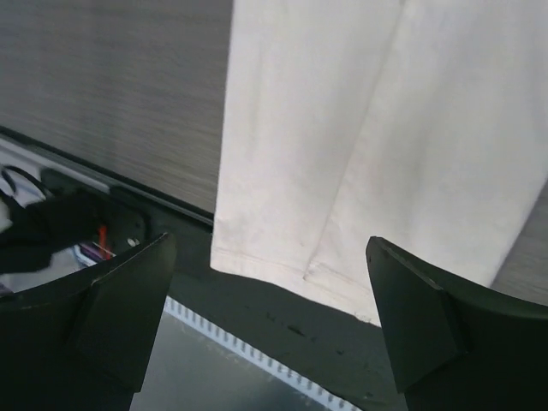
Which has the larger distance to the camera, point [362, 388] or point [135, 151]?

point [135, 151]

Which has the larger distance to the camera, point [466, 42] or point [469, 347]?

point [466, 42]

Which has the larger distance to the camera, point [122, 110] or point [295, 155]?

point [122, 110]

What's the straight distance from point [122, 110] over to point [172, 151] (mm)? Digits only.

82

